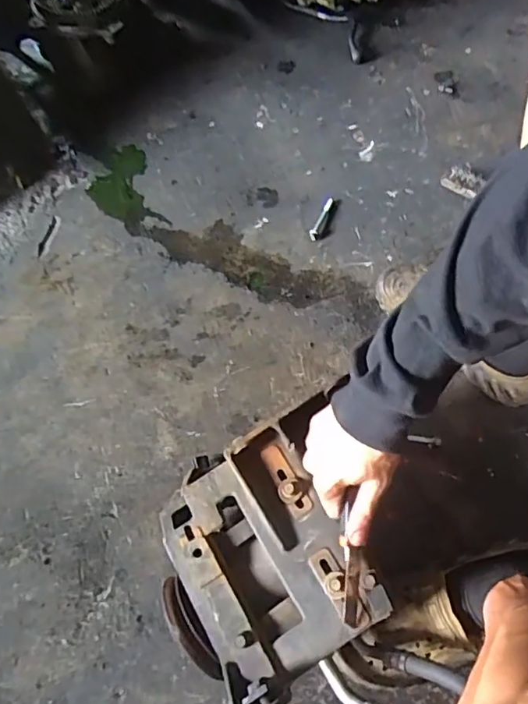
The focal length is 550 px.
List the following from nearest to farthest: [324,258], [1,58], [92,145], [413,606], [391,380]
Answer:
[391,380] → [413,606] → [324,258] → [92,145] → [1,58]

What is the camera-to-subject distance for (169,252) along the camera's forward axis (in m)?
0.993

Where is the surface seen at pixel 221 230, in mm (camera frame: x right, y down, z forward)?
(-65, -206, 995)

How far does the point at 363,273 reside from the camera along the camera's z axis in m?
0.911

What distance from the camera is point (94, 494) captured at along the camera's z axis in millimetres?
784

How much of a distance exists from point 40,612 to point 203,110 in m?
0.916

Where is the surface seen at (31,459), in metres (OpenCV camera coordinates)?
(-0.322, 0.158, 0.828)

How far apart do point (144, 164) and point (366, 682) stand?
95.1 cm

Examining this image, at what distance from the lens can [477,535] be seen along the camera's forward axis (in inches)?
25.69

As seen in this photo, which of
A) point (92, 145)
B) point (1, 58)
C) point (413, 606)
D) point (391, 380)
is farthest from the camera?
point (1, 58)

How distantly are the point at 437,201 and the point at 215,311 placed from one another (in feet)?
1.423

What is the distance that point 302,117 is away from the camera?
1.112 metres

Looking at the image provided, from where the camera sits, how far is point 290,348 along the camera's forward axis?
85.7 cm

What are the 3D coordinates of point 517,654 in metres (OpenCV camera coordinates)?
(0.142, 0.170, 0.276)

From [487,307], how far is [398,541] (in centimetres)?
37.4

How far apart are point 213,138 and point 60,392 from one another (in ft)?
1.883

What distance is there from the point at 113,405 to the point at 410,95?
2.739ft

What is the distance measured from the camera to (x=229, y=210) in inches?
40.18

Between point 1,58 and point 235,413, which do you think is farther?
point 1,58

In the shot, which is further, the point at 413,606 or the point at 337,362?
the point at 337,362

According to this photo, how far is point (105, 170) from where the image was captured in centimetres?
112.0

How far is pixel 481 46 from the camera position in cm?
117.0

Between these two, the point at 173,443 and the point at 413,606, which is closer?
the point at 413,606
